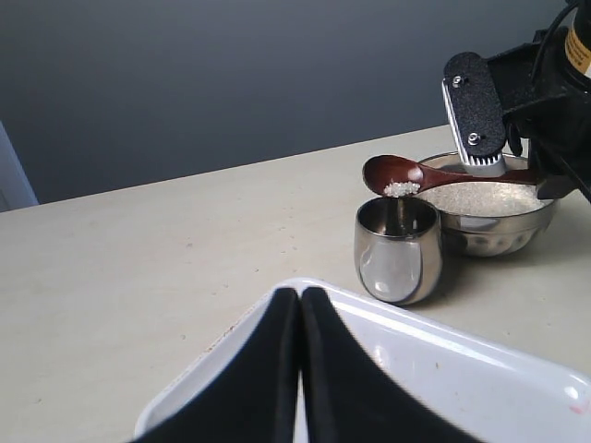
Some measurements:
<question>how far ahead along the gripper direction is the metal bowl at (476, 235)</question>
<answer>Approximately 27.6 centimetres.</answer>
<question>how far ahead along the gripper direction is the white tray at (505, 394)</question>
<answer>Approximately 14.9 centimetres.</answer>
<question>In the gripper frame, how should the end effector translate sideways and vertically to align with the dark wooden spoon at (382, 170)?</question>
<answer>Right: 8.6 centimetres, then down: 5.7 centimetres.</answer>
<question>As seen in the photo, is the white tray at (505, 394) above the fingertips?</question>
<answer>No.</answer>
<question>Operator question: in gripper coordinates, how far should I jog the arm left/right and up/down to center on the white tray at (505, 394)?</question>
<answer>Right: 14.4 centimetres, then down: 16.4 centimetres.</answer>
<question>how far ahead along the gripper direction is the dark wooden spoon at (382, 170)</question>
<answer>Approximately 33.1 centimetres.</answer>
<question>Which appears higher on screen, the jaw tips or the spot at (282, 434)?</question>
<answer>The jaw tips.</answer>
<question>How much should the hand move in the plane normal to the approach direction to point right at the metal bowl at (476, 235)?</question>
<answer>Right: 16.4 centimetres, then down: 10.3 centimetres.</answer>
